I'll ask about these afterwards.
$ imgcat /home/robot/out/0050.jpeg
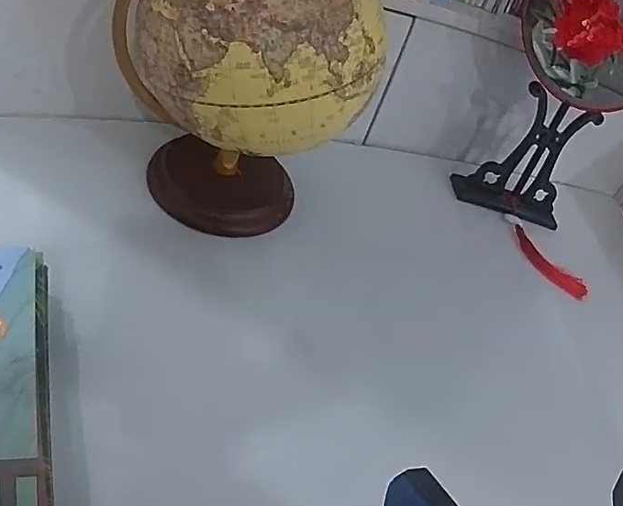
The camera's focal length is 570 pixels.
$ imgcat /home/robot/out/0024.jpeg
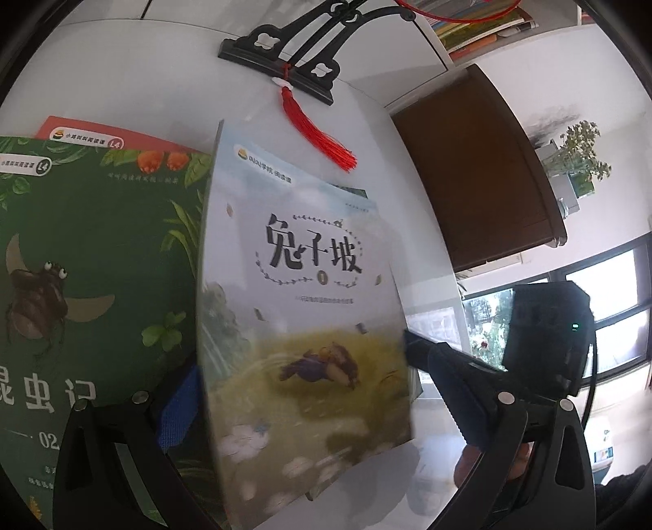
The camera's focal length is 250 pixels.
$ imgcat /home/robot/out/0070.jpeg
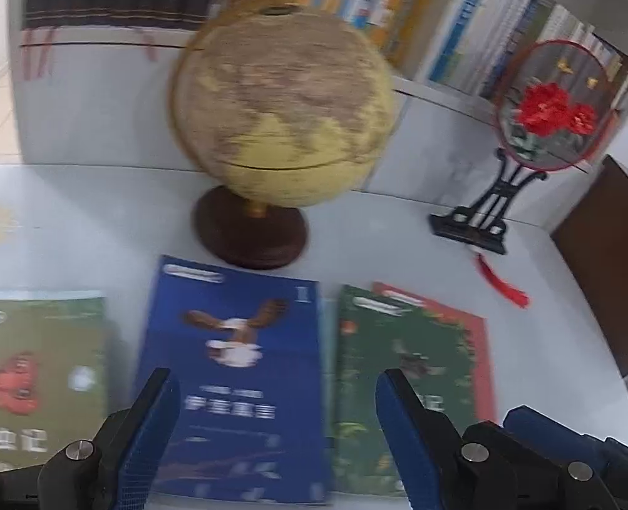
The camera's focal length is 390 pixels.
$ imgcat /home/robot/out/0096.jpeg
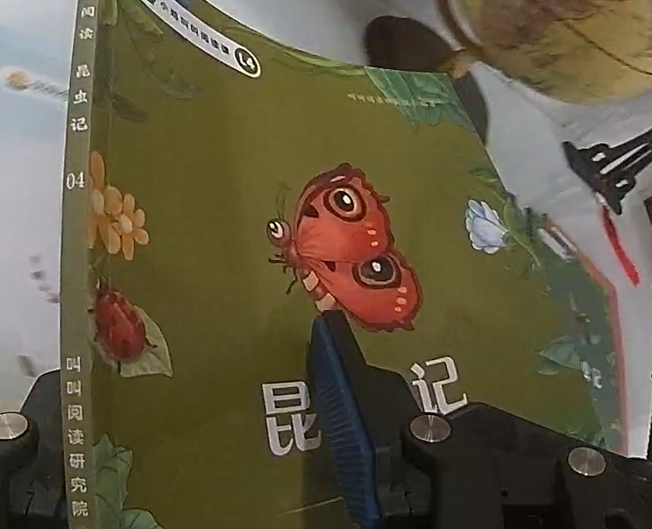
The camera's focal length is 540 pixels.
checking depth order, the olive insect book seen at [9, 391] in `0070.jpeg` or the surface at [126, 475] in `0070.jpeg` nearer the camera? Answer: surface at [126, 475] in `0070.jpeg`
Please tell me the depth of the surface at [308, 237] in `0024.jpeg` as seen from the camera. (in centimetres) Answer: 16.5
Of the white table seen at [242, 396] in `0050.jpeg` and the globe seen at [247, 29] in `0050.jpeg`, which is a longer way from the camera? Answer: white table
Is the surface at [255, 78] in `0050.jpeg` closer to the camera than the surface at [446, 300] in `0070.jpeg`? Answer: yes
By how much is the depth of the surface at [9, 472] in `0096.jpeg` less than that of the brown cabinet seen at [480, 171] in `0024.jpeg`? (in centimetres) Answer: 30.0
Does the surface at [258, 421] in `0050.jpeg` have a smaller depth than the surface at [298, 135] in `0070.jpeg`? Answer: no
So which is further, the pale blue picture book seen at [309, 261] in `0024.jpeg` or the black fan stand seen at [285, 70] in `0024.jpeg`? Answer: black fan stand
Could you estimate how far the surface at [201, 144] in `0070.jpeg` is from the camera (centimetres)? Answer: 29.9
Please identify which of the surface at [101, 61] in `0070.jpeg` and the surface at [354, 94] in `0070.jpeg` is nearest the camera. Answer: surface at [354, 94] in `0070.jpeg`
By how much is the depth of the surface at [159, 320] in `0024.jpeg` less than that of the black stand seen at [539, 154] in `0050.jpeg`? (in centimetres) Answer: 52.8
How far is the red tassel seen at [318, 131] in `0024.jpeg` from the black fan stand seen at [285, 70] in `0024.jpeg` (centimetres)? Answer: 9.0
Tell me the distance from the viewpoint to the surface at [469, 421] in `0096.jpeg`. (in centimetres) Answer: 9.9
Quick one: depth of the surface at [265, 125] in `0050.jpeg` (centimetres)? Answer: 37.3
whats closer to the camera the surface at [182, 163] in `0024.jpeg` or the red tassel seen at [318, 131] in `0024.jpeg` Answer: surface at [182, 163] in `0024.jpeg`
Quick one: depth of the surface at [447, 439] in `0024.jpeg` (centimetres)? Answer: 27.0
